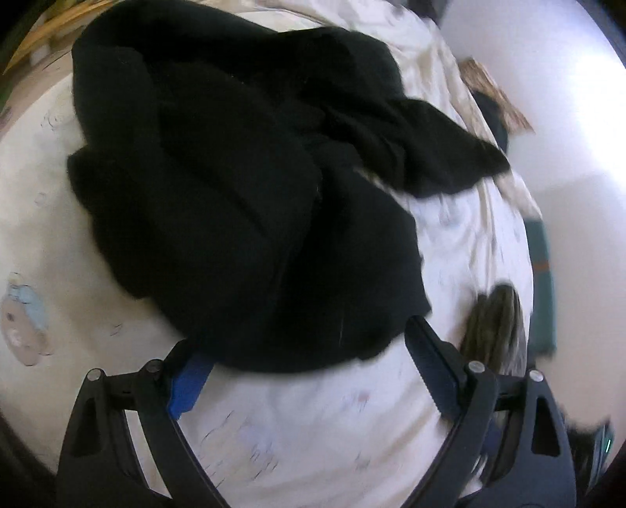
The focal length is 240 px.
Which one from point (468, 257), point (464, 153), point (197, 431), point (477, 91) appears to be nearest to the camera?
point (197, 431)

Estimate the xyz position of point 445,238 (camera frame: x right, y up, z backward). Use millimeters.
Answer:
(224, 22, -366)

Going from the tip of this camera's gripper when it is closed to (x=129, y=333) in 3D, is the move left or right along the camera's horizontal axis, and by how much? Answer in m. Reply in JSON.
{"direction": "left", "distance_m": 0.108}

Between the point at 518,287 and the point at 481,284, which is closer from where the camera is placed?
the point at 481,284

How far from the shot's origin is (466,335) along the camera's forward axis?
1.081 ft

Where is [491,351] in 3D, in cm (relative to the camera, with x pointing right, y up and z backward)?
(26.3, -14.8, -26.1)

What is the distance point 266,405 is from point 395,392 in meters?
0.153

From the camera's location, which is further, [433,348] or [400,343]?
[400,343]

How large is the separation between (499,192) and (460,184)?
2.802 ft

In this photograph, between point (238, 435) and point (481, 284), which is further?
point (481, 284)

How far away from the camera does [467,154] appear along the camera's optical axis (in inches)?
11.94

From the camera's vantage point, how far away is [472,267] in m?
0.403

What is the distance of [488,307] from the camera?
320mm

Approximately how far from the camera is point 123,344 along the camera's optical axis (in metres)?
0.101

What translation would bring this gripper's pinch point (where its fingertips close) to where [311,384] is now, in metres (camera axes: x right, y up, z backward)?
(-0.002, -0.071, -0.041)

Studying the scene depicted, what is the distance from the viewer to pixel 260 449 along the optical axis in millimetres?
125

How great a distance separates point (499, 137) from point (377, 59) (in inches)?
51.26

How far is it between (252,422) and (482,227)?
0.598m

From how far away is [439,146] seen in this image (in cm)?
27.9

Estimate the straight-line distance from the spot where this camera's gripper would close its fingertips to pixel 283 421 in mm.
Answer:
95

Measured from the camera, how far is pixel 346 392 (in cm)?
18.8

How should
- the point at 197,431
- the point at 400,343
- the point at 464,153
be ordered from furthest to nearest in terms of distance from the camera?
the point at 464,153 → the point at 400,343 → the point at 197,431

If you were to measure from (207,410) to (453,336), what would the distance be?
0.345 meters

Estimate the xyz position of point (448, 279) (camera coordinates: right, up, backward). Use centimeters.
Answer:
(21.6, -4.5, -34.1)

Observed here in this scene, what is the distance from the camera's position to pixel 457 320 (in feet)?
1.082

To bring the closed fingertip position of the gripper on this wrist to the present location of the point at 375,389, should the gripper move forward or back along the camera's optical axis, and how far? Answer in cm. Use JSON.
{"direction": "forward", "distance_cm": 7.7}

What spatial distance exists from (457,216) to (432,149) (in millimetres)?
204
